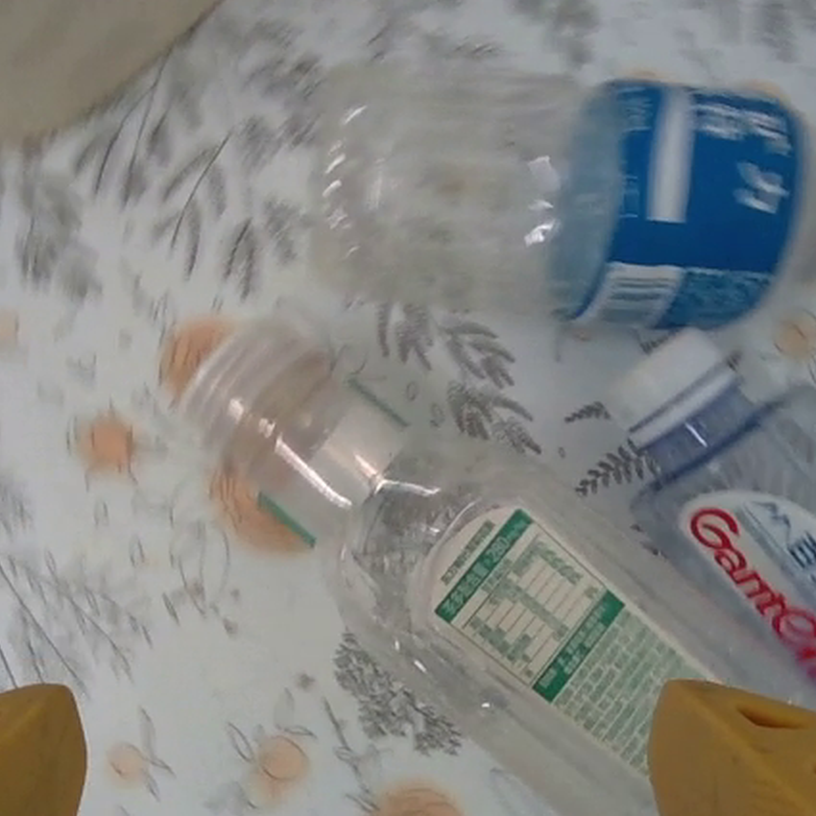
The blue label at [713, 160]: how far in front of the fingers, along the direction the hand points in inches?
4.8 inches.
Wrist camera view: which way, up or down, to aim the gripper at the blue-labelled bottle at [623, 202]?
Up.
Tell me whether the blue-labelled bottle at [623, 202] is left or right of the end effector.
Right.
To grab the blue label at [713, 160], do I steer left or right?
Right.
